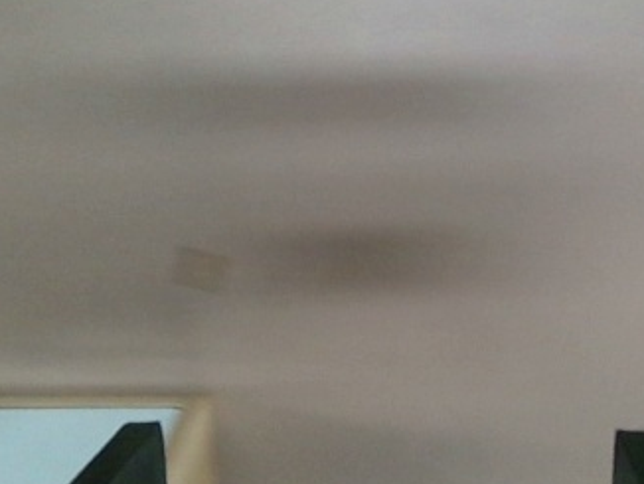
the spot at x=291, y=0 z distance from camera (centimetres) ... 39
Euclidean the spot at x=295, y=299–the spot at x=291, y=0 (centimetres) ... 16
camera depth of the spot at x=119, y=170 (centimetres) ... 43
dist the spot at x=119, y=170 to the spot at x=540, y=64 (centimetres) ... 23
